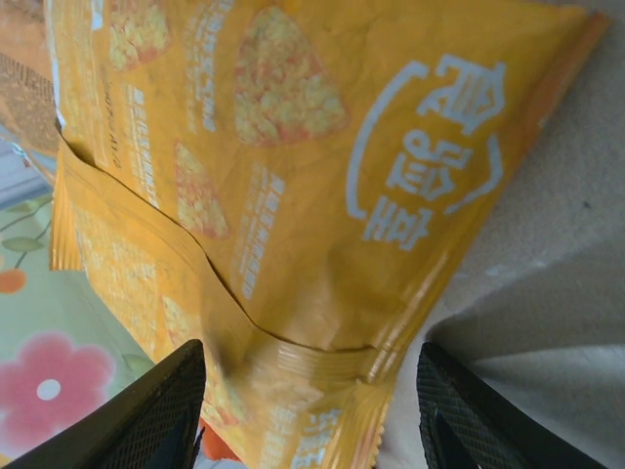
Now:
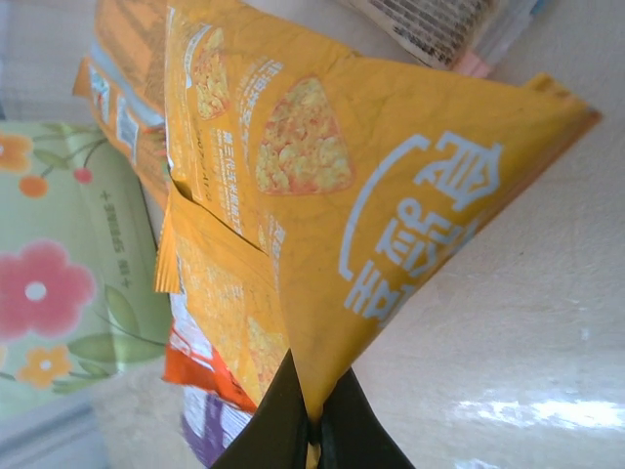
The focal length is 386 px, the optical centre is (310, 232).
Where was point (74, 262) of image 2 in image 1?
[81, 343]
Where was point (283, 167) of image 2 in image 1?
moved
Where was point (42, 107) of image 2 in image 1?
hidden
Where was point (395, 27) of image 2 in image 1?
out of view
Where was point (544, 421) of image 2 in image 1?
out of view
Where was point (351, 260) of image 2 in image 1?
moved
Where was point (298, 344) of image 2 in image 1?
moved
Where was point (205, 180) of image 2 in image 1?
moved
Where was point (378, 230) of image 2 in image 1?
moved
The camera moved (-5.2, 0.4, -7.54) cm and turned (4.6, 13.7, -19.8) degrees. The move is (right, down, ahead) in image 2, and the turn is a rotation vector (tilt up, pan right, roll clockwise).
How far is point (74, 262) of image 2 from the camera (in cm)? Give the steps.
Match in image 1: (81, 343)
Lens distortion: small
With the camera's turn undone = (81, 343) rotated by (-4.6, -13.7, 19.8) degrees = (-112, 281)
Shift in x = -112 - 74 = -186 px
Pixels from centre = -112 - 310 = -422 px
Depth = (focal length * move right - pixels from centre * move ahead) / shift = (386 * (-5.2) - (-422) * (-7.54)) / (-186) = (-2007.2 - 3181.88) / (-186) = -5189.08 / (-186) = 27.9 cm
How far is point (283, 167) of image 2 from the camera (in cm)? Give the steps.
Match in image 1: it moved, so can't triangulate
Depth: about 9.3 cm
